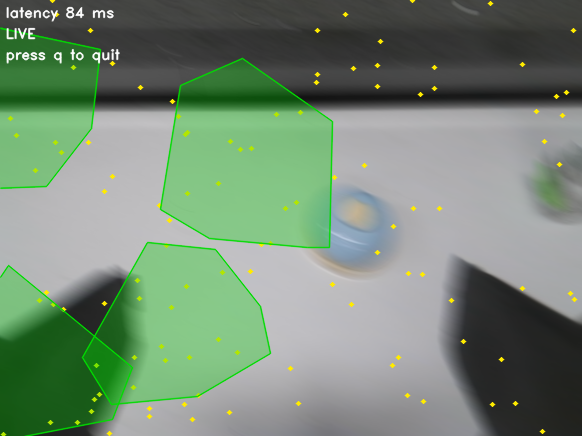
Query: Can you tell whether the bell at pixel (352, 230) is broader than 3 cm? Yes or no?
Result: yes
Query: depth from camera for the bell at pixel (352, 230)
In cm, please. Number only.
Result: 30.8
